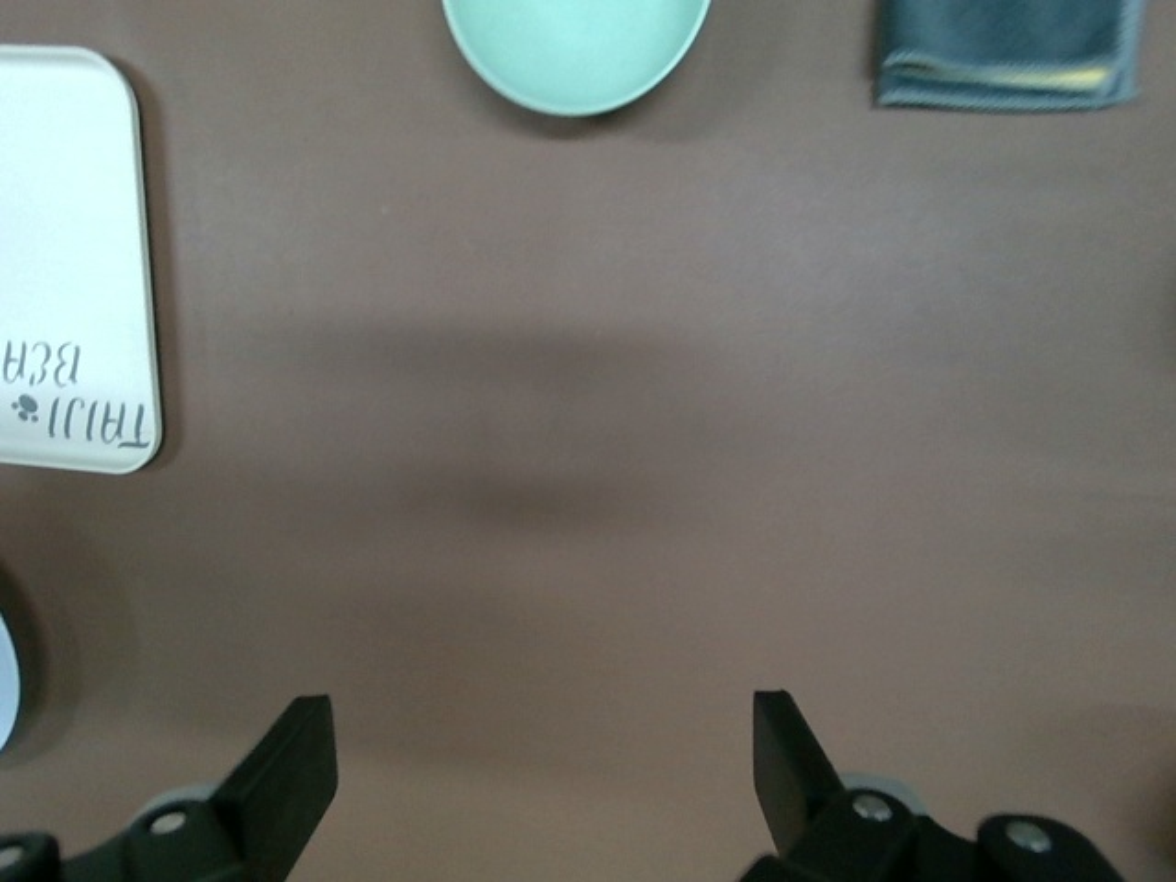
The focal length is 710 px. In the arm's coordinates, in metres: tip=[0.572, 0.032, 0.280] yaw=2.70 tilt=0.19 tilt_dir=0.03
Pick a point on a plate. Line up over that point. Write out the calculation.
Plate: at (561, 56)
Going straight down, the gripper lands at: (646, 450)
Offset right in the image: about -0.045 m
Offset up in the image: about 0.222 m
Image right, in the arm's axes = (cos(yaw), sin(yaw)) = (cos(2.70), sin(2.70)) = (-0.904, 0.427)
Image up, in the arm's axes = (-sin(yaw), cos(yaw)) = (-0.427, -0.904)
Move = offset right * image right + offset up * image up = -0.045 * (-0.904, 0.427) + 0.222 * (-0.427, -0.904) = (-0.054, -0.220) m
New position = tip + move = (0.572, 0.032) + (-0.054, -0.220) = (0.518, -0.188) m
Length of the move = sqrt((-0.054)^2 + (-0.220)^2) = 0.227 m
Lined up to begin with (within 0.02 m)? 0.227 >= 0.02, so no
